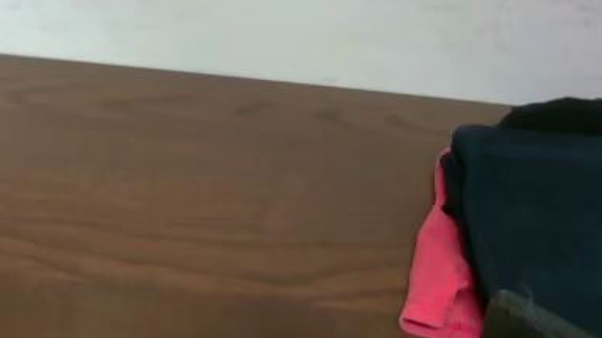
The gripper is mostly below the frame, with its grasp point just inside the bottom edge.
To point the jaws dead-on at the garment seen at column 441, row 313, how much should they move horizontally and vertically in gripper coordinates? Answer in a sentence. Go 13.0 centimetres right and 15.3 centimetres down.
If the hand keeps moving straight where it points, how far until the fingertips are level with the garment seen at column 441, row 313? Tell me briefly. Still 17.2 centimetres.
